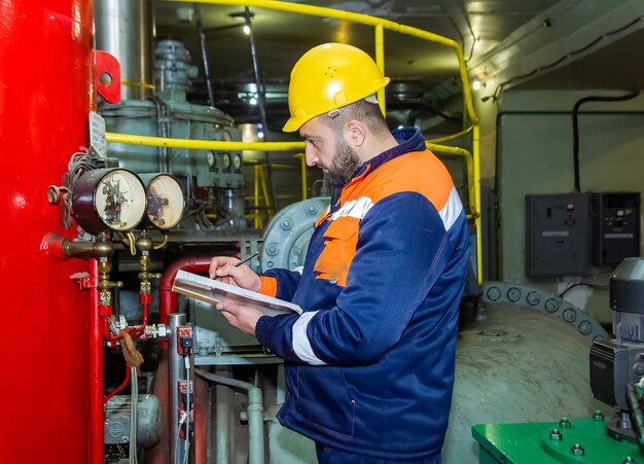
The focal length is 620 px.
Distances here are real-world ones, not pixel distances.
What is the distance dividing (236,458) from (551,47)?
16.8 ft

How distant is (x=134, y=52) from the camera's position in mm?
4270

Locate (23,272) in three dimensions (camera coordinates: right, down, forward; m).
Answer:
(-0.68, 0.09, 1.41)

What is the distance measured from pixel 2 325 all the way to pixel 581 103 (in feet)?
22.9

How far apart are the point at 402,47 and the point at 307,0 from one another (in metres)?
2.01

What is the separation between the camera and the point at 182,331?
216cm

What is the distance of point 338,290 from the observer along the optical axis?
1.59 metres

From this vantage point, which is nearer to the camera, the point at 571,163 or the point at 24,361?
the point at 24,361

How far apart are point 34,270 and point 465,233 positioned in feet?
3.57

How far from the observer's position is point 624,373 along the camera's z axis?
58.6 inches

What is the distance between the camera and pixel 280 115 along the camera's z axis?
9.09 metres

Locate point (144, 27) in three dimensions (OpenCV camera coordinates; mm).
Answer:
(-1267, -1462, 4406)

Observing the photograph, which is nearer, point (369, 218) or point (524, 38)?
point (369, 218)

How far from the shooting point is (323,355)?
150 centimetres

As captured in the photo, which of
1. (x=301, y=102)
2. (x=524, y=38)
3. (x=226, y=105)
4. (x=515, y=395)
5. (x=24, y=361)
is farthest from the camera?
(x=226, y=105)

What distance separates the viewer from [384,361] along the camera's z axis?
157 centimetres

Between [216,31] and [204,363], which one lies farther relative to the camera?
[216,31]

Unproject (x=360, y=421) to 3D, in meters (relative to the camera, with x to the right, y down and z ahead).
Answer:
(0.10, 0.48, 1.57)

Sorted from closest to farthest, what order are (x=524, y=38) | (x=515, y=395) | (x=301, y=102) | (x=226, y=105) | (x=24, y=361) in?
(x=24, y=361) < (x=301, y=102) < (x=515, y=395) < (x=524, y=38) < (x=226, y=105)

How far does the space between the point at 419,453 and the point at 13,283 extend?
3.51 ft

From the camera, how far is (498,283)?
433cm

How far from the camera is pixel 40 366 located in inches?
57.8

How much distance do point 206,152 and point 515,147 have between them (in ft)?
13.9
